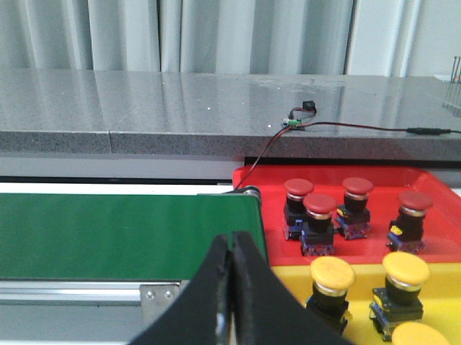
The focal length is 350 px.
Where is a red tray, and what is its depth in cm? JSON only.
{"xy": [391, 180], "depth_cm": 60.1}
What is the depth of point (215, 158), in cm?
59.5
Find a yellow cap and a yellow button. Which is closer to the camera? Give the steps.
Yellow cap: at (408, 333), depth ~ 24.1 cm
Yellow button: at (330, 271), depth ~ 29.8 cm
Compare the depths: 24.1 < 29.8
Closer: yellow cap
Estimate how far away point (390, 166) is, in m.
0.60
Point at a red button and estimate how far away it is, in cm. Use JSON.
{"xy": [415, 200], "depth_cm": 40.8}
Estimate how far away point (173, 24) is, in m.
1.11
